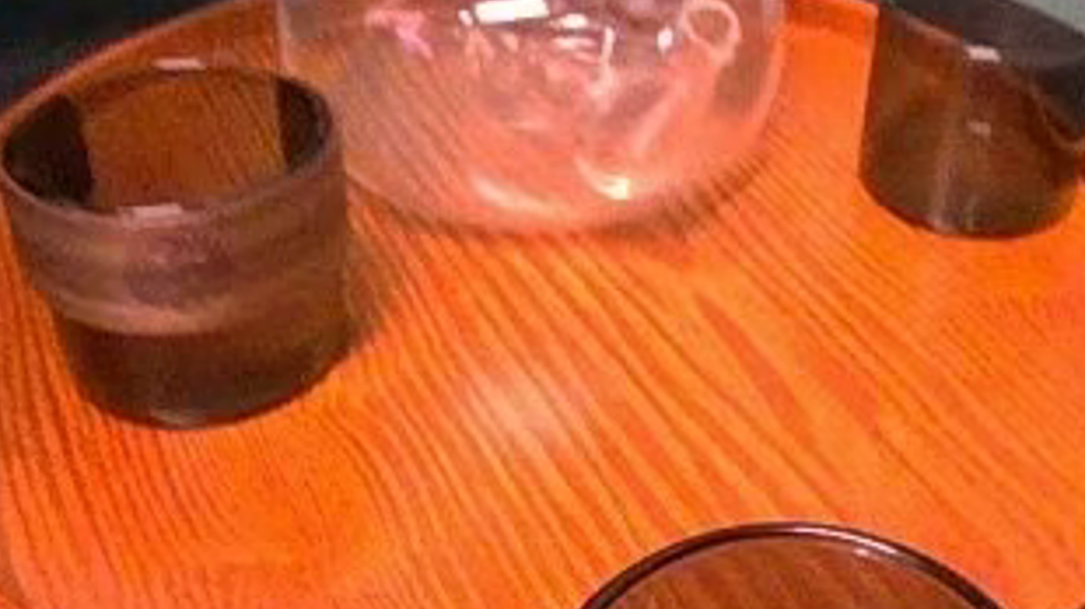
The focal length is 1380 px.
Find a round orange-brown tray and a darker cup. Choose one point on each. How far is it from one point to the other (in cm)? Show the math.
Round orange-brown tray: pixel (285, 600), depth ≈ 27.3 cm
Darker cup: pixel (236, 334), depth ≈ 29.3 cm
Offset across the image ≈ 5.6 cm
Depth offset = 29.3 - 27.3 = 2.0 cm
Straight-line distance = sqrt(offset across the image^2 + depth offset^2) = sqrt(5.6^2 + 2.0^2) = 5.9 cm
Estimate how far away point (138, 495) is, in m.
0.292
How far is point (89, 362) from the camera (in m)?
0.298
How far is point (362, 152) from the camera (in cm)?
36.1
